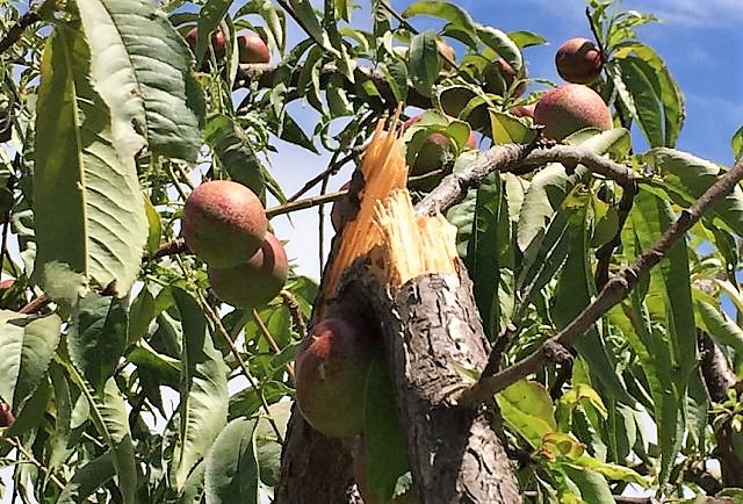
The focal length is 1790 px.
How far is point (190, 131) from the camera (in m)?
0.785
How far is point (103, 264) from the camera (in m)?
0.801
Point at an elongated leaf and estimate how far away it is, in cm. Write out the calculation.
Location: (665, 325)
Edge pixels: (654, 195), (668, 476)
Apparent span = sqrt((668 - 654)**2 + (476 - 195)**2) = 281 px
Actual span ~ 15.7 cm
Depth = focal length * actual span / apparent span = 1790 * 15.7 / 281 = 100.0 cm
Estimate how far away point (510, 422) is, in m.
0.857
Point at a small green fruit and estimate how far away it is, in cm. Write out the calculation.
Location: (334, 375)
Edge pixels: (329, 434), (340, 318)
Apparent span = sqrt((340 - 329)**2 + (434 - 318)**2) = 117 px
Actual span ~ 6.0 cm
Depth = focal length * actual span / apparent span = 1790 * 6.0 / 117 = 91.8 cm
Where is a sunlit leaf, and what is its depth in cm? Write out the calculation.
Location: (83, 178)
Edge pixels: (59, 27), (99, 285)
Apparent span = sqrt((99 - 59)**2 + (285 - 27)**2) = 261 px
Actual span ~ 11.7 cm
Depth = focal length * actual span / apparent span = 1790 * 11.7 / 261 = 80.2 cm
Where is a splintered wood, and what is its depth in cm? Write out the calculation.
Location: (392, 222)
Edge pixels: (376, 127), (404, 282)
Apparent span = sqrt((404 - 376)**2 + (282 - 127)**2) = 158 px
Actual span ~ 8.2 cm
Depth = focal length * actual span / apparent span = 1790 * 8.2 / 158 = 92.9 cm
